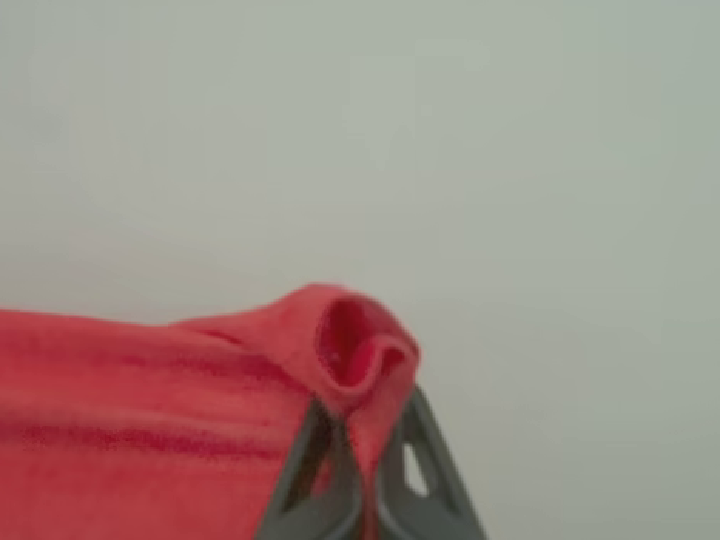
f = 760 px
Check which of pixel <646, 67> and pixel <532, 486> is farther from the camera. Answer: Out of pixel <646, 67> and pixel <532, 486>, the one further from the camera is pixel <532, 486>.
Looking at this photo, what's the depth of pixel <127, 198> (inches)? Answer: From where the picture was taken, pixel <127, 198> is about 9.0 in away.
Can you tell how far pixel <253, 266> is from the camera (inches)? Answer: From the viewpoint of this photo, pixel <253, 266> is 9.2 in away.
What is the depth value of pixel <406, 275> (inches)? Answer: The z-distance from the camera to pixel <406, 275> is 9.1 in.
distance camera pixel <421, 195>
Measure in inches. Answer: Seen from the camera, pixel <421, 195> lies at a depth of 8.8 in.
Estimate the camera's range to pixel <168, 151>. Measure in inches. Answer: The camera is separated from pixel <168, 151> by 8.8 in.
